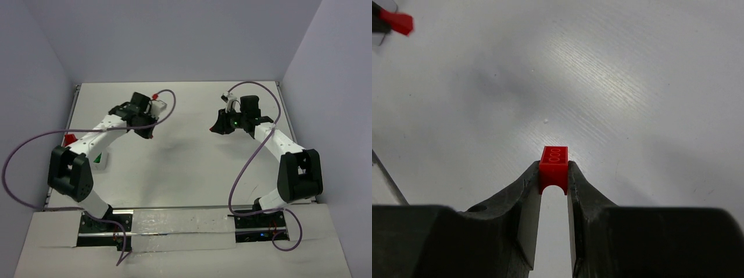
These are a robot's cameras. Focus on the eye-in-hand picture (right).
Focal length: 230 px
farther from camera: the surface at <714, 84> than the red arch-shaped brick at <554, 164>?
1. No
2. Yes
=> 2.
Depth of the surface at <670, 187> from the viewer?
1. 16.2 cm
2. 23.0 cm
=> 2.
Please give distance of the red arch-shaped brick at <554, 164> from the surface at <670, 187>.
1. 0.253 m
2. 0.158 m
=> 2.
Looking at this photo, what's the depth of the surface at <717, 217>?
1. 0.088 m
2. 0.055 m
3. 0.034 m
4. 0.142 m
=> 3.
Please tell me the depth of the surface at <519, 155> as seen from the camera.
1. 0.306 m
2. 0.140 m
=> 1.
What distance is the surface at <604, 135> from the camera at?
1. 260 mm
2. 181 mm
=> 1.
